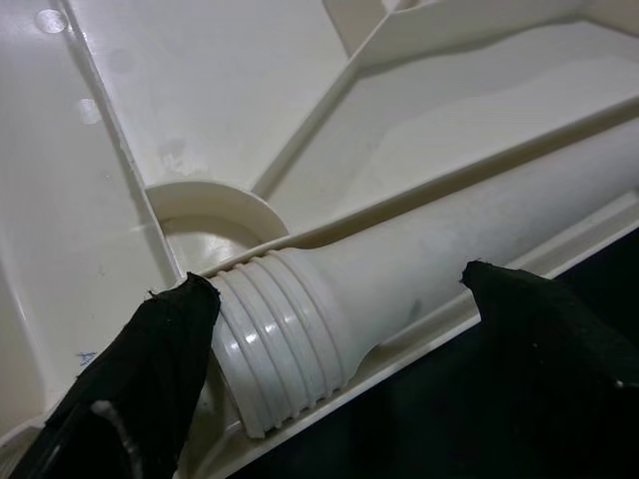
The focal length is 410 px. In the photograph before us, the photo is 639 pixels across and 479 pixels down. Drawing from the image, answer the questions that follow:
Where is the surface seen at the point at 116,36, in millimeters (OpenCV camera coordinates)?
(-90, -86, 174)

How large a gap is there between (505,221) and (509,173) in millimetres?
25

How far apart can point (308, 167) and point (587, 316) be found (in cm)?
12.4

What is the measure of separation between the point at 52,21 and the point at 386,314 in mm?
180

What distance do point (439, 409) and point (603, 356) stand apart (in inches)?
5.60

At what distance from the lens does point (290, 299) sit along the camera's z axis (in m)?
0.10

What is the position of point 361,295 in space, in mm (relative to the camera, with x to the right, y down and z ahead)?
(10, 16, 113)

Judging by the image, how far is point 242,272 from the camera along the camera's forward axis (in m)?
0.11

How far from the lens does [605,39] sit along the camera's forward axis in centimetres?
24.7

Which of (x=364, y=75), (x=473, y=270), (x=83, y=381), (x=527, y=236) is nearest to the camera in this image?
(x=83, y=381)

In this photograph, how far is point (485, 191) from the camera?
5.45 inches

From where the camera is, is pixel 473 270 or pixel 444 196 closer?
pixel 473 270

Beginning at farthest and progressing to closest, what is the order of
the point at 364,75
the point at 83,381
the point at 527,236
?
1. the point at 364,75
2. the point at 527,236
3. the point at 83,381

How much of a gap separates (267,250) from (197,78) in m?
0.10

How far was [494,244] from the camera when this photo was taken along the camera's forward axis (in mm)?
130

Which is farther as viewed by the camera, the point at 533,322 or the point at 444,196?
the point at 444,196

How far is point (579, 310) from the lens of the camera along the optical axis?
0.233 feet

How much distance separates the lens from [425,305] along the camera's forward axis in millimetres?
119

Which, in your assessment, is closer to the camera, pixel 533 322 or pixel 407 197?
pixel 533 322

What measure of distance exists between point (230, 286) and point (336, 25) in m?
0.15

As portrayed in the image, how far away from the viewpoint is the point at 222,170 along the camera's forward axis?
169 millimetres

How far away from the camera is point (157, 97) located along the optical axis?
0.17 meters

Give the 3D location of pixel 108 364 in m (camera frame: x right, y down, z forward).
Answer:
(-0.035, 0.021, 0.065)
